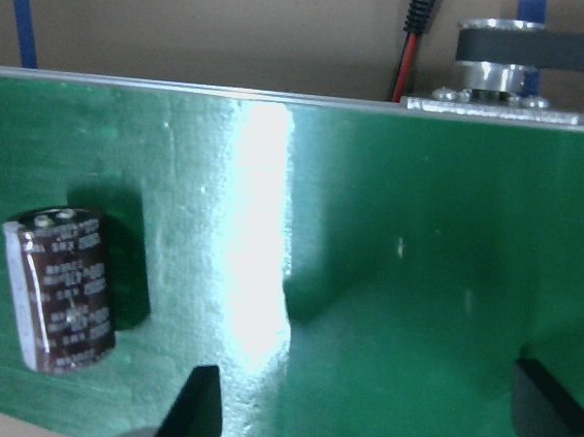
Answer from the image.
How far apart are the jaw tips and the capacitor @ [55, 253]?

10.9 centimeters

